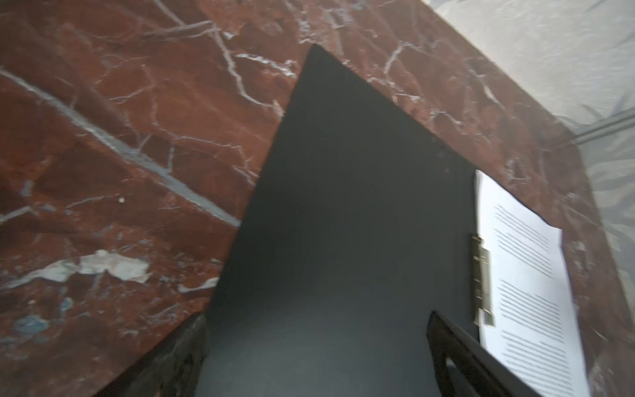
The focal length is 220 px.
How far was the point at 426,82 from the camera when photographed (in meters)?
0.332

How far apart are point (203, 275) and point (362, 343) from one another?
131 mm

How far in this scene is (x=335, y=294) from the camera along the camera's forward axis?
0.178 meters

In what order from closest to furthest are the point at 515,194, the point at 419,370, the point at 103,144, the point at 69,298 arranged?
the point at 69,298 < the point at 103,144 < the point at 419,370 < the point at 515,194

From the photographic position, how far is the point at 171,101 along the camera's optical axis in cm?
16.1

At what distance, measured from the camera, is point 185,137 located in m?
0.159

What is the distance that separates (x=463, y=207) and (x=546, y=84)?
1.684 ft

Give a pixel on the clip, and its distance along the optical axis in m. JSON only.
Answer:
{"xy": [481, 274], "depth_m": 0.257}

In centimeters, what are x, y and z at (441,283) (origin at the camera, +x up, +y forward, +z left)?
(-8.5, 23.4, -13.1)

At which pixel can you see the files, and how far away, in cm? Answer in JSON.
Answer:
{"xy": [529, 274], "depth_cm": 31.5}

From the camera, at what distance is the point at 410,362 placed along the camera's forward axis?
0.193 meters

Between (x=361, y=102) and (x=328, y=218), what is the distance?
13.9 centimetres

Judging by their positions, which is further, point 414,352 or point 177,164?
point 414,352

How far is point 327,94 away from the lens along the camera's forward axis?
23.2 cm

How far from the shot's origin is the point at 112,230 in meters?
0.128

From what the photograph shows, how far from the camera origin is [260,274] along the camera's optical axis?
15.7cm

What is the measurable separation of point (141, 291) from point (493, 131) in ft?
1.697

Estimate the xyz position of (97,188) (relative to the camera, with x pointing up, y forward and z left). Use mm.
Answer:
(5, 130, 129)

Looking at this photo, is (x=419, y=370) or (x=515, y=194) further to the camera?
(x=515, y=194)
